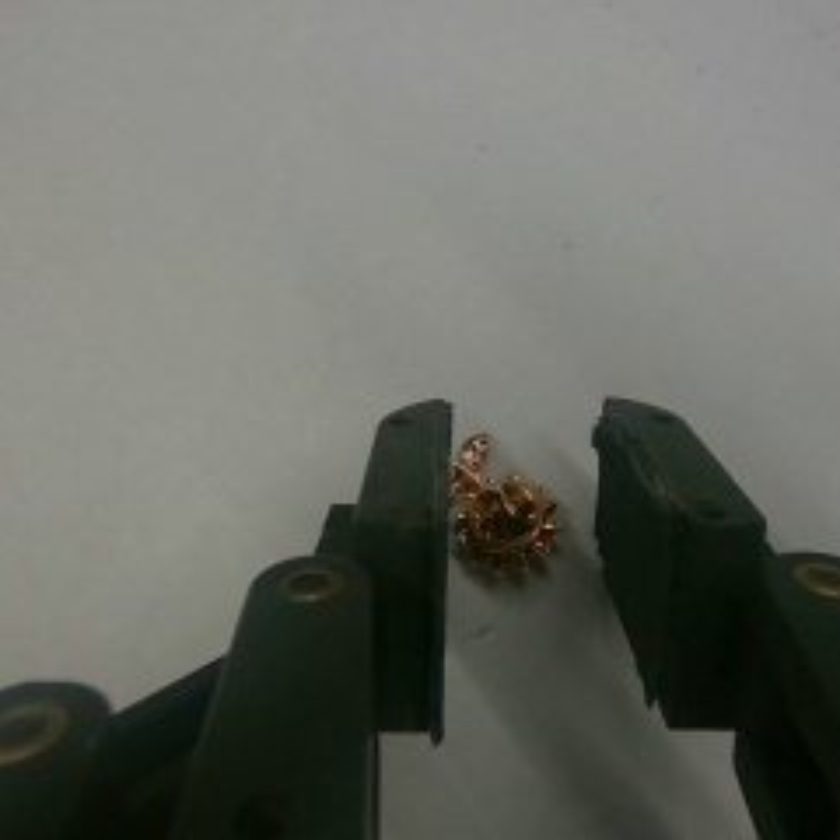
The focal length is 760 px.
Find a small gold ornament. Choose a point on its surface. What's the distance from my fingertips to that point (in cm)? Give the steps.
Where the fingertips would meet: pixel (517, 463), depth ≈ 11.2 cm
Small gold ornament: pixel (505, 530), depth ≈ 11.0 cm
Ahead = object depth − fingertip depth = 11.0 − 11.2 = -0.2 cm
Right of the fingertips ≈ -0.2 cm
Down from the fingertips ≈ 0.9 cm
Distance = √(ahead² + right² + down²) = √((-0.2)² + (-0.2)² + 0.9²) = 0.9 cm
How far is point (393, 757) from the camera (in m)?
0.102
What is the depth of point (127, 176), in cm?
14.1
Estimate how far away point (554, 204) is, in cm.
13.6
